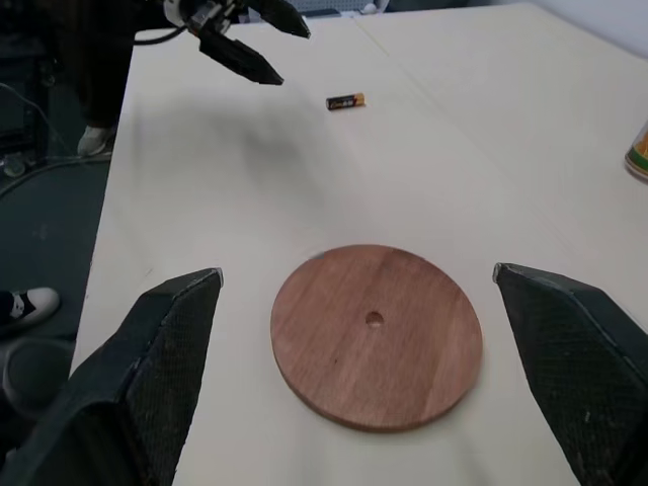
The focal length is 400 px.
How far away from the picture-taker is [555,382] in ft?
0.249

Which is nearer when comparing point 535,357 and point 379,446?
point 535,357

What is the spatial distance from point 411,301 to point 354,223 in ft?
0.361

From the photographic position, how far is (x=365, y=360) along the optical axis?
0.246 metres

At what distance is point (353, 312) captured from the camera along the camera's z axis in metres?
0.271

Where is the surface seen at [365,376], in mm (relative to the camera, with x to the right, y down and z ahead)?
(27, 80, 240)

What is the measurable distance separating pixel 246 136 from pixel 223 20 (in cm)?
13.4

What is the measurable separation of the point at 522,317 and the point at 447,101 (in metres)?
0.506

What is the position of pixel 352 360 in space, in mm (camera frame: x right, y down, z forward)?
(20, 73, 247)

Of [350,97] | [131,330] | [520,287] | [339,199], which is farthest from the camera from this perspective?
[350,97]

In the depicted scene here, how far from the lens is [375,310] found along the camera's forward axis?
273 mm

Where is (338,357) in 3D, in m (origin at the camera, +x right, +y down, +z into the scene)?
(0.012, 0.071, 0.248)

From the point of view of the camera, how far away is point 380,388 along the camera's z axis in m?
0.235

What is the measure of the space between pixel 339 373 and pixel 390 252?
10.7cm

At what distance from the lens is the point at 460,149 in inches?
18.01

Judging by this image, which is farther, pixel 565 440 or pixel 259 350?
pixel 259 350

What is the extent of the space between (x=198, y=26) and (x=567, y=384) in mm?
368

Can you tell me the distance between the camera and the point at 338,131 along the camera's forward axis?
47.6 centimetres

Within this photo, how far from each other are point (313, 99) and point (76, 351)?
39.8cm

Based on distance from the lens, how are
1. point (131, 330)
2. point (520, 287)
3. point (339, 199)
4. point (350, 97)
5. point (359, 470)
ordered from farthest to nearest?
point (350, 97) → point (339, 199) → point (359, 470) → point (520, 287) → point (131, 330)

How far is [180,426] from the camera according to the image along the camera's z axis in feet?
0.242

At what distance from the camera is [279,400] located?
24.9 cm
